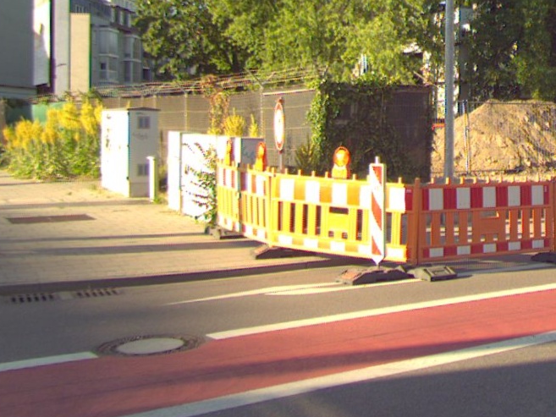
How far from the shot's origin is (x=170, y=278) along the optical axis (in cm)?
1024

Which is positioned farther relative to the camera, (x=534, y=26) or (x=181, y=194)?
(x=534, y=26)

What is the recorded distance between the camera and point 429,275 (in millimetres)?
9545

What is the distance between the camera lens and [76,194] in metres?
19.3

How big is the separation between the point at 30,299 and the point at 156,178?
33.3 ft

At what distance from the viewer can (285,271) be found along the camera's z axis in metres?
10.5

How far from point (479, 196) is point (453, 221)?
3731 mm

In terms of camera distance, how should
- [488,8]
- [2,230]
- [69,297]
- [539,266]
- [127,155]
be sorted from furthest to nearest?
[488,8], [127,155], [2,230], [539,266], [69,297]

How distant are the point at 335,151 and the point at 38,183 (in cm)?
887

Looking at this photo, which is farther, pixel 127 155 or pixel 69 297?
pixel 127 155

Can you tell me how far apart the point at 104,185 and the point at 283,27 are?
21665mm

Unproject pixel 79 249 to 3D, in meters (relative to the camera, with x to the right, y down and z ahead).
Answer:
(-2.44, 0.49, 11.78)

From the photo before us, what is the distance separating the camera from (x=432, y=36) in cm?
6257

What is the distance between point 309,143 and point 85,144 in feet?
35.3

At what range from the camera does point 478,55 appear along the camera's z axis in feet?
151

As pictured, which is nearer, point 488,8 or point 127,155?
point 127,155

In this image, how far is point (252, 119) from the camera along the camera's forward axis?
16.9m

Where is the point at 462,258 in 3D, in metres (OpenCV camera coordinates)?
(2.34, 0.63, 10.62)

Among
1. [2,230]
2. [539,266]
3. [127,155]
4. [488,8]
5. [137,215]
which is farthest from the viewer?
[488,8]

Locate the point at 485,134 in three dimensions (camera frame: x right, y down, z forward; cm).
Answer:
(589, -199, 2346)

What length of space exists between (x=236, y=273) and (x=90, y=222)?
16.0ft

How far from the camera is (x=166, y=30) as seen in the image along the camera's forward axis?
163ft

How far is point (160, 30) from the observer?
2014 inches
